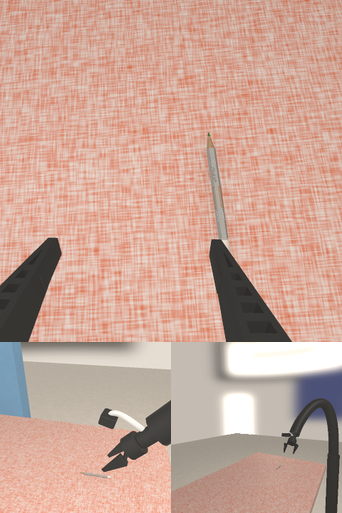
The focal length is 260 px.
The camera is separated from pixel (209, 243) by 20.1 cm.
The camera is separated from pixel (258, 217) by 20.6 cm.
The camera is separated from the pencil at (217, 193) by 20.3 cm.
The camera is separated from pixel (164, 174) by 21.4 cm.
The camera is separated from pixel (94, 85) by 23.3 cm.
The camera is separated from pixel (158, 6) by 25.4 cm.
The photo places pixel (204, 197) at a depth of 20.9 cm.
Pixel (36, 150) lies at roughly 21.9 cm from the camera.
